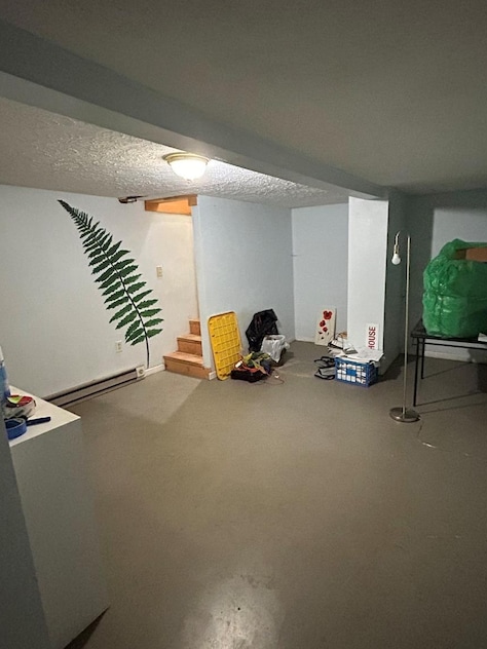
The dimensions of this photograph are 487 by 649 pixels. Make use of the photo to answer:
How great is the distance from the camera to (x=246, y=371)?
13.2ft

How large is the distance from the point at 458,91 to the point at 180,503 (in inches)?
95.3

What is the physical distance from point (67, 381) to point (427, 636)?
11.7ft

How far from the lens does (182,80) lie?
1.24 meters

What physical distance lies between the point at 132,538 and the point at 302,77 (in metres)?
2.25

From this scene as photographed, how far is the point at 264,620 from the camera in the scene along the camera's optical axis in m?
1.43

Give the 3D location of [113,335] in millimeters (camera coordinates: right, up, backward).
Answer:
(-1450, -127, -4087)

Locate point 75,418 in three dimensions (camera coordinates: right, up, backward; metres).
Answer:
(-0.67, -0.38, -1.47)

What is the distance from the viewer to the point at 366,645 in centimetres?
130

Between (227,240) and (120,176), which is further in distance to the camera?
(227,240)

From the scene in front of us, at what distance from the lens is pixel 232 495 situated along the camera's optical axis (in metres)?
2.17

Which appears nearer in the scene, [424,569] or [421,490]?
[424,569]

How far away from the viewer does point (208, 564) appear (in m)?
1.72

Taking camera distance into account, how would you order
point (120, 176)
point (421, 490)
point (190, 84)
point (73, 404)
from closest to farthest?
point (190, 84)
point (421, 490)
point (120, 176)
point (73, 404)

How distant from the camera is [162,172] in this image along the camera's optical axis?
8.70 feet

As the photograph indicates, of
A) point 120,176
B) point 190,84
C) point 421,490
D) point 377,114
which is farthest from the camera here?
point 120,176

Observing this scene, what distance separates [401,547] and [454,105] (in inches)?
79.9

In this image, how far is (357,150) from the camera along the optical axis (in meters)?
2.11

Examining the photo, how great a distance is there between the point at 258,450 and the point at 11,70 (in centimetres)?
241

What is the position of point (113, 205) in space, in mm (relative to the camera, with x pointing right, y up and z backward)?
(-1365, 1253, -3878)

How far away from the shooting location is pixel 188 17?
0.89 metres

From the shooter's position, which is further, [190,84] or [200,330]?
[200,330]

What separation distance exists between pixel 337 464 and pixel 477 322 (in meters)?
1.66
